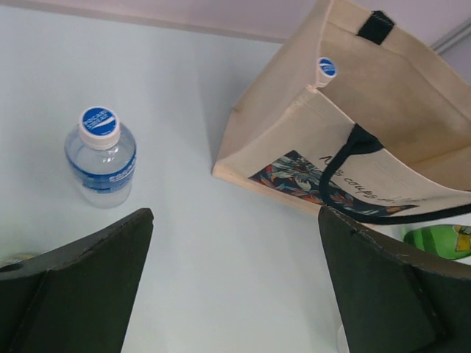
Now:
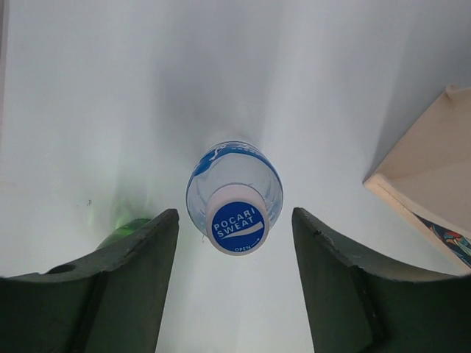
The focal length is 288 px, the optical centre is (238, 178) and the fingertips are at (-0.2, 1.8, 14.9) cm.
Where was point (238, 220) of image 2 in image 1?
[98, 117]
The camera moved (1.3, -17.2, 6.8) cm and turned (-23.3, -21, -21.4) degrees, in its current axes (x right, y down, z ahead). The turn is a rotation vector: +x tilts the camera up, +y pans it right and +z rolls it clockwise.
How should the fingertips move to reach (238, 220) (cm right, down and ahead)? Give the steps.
Match in image 1: (98, 117)
Lens distortion: small
With the camera's turn undone = (98, 117) rotated by (23.3, 21, 21.4) degrees = (254, -47)
Shift in y = -47 - 220 = -267 px
Pixels from centre = -47 - 178 = -225 px
Depth = (focal length · move down - pixels from centre · move ahead) / shift = (288 · (-17.2) - (-225) · 6.8) / (-267) = (-4953.6 - (-1530)) / (-267) = -3423.6 / (-267) = 12.8 cm
Right of the camera = (x - centre x) · depth / focal length = (238 - 238) · 12.8 / 288 = 0.0 cm
Down from the camera = (y - centre y) · depth / focal length = (220 - 178) · 12.8 / 288 = 1.9 cm
Offset = (right, down, depth) - fingertips = (0.0, 1.9, 12.8) - (-0.2, 1.8, 14.9) = (0.2, 0.1, -2.1) cm
Is that point where the fingertips would close? maybe
